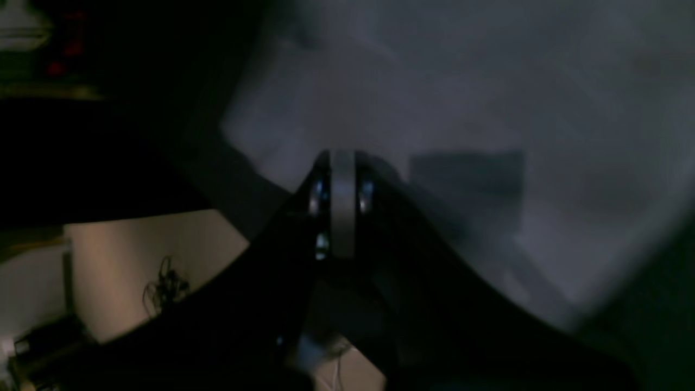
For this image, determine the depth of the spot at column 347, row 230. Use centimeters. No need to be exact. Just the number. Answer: 9
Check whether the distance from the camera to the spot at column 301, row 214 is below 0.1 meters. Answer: Yes.
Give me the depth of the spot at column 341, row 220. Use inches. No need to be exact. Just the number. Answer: 4
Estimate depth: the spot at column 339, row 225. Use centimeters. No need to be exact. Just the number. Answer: 9
